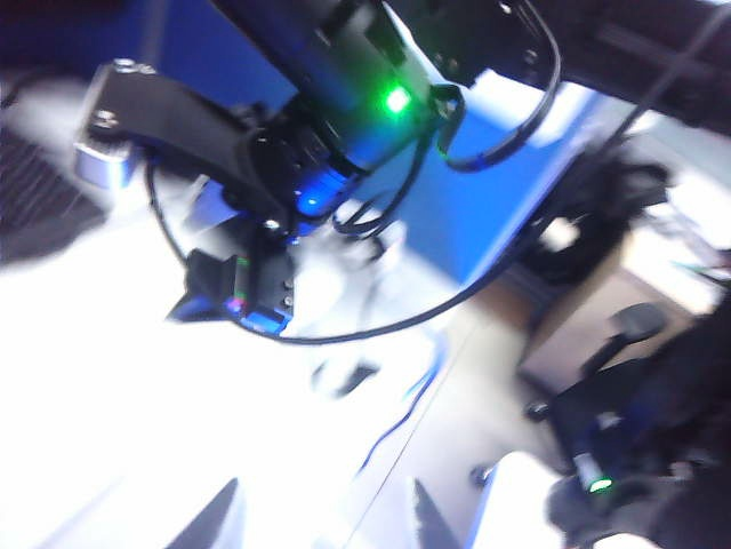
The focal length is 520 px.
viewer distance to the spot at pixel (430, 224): 29 in.
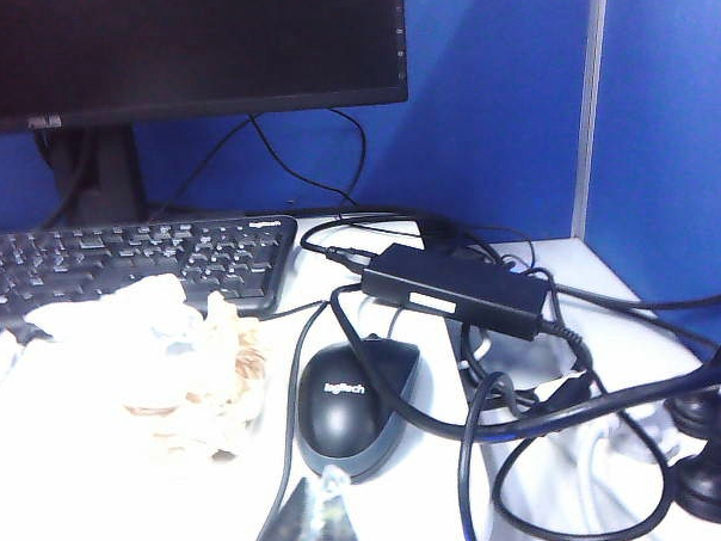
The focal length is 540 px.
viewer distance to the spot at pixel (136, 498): 10 in.
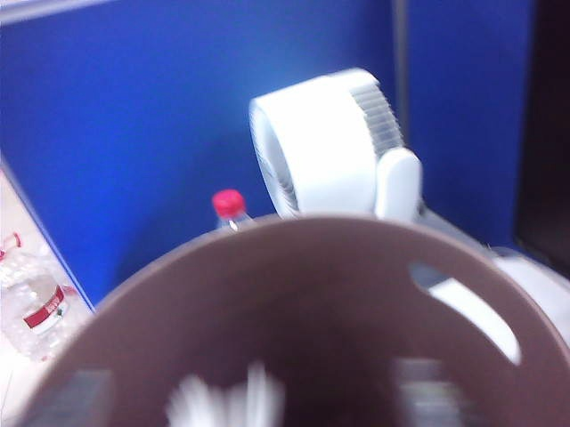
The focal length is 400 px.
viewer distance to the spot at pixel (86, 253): 22 in.
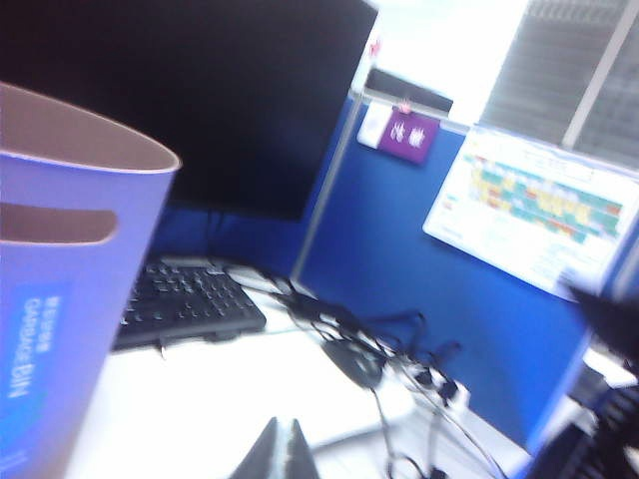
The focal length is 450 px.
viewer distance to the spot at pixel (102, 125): 13 in.
